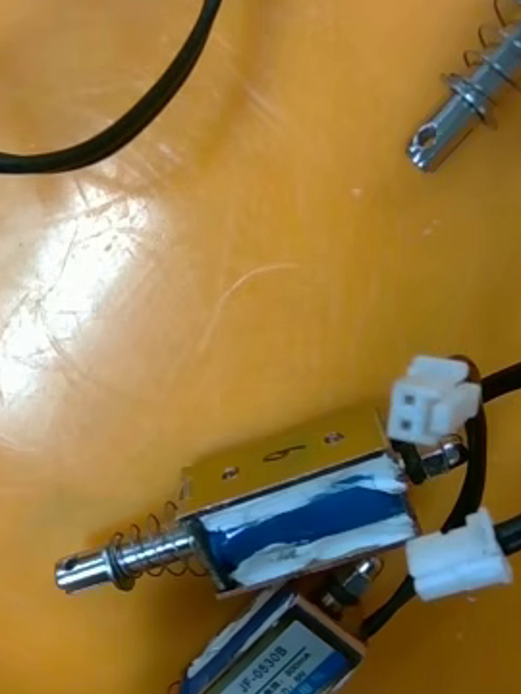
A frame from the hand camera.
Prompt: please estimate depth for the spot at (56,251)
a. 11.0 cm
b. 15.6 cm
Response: a. 11.0 cm

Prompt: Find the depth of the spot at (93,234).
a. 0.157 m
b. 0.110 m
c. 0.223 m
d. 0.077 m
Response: b. 0.110 m

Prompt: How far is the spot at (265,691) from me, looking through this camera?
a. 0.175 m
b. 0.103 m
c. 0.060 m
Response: b. 0.103 m

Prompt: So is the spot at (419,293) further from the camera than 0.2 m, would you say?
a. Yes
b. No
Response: b. No

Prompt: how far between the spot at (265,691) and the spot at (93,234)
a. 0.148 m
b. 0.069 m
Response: b. 0.069 m

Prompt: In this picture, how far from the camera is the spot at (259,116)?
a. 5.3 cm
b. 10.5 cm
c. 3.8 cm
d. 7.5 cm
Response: b. 10.5 cm

